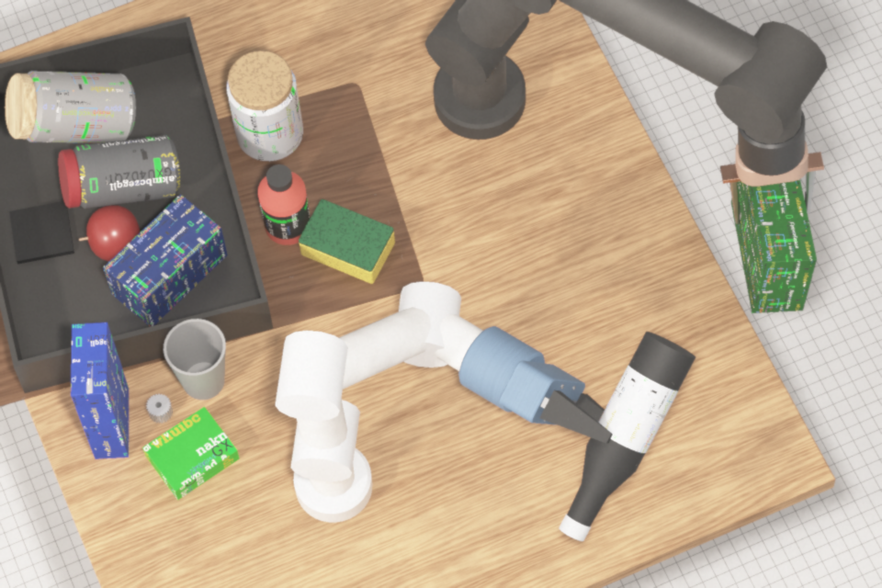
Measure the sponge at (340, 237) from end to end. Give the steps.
True span ≈ 10.3 cm
Edge pixels: (307, 224), (386, 257)
Apparent span = √((386 − 307)² + (257 − 224)²) = 86 px
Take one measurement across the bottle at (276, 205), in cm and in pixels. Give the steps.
True span ≈ 5.5 cm
Edge pixels: (260, 208), (307, 200)
Apparent span = √((307 − 260)² + (208 − 200)²) = 48 px
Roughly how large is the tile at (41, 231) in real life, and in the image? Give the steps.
True span ≈ 6.9 cm
Edge pixels: (13, 237), (70, 227)
Apparent span = √((70 − 13)² + (237 − 227)²) = 58 px
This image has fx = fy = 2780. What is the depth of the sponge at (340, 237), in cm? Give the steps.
Depth = focal length × true span ÷ apparent span = 2780 × 10.3 ÷ 86 = 333.0 cm
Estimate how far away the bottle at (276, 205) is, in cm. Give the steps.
Depth = focal length × true span ÷ apparent span = 2780 × 5.5 ÷ 48 = 318.5 cm
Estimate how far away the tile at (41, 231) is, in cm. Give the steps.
Depth = focal length × true span ÷ apparent span = 2780 × 6.9 ÷ 58 = 330.7 cm
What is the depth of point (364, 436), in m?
3.21
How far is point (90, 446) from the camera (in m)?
3.17
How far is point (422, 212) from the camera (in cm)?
333.3
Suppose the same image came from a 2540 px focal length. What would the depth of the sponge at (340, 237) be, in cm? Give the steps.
Depth = focal length × true span ÷ apparent span = 2540 × 10.3 ÷ 86 = 304.2 cm
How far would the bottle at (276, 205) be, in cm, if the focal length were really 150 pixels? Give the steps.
Depth = focal length × true span ÷ apparent span = 150 × 5.5 ÷ 48 = 17.2 cm
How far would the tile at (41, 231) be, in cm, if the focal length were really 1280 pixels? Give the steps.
Depth = focal length × true span ÷ apparent span = 1280 × 6.9 ÷ 58 = 152.3 cm
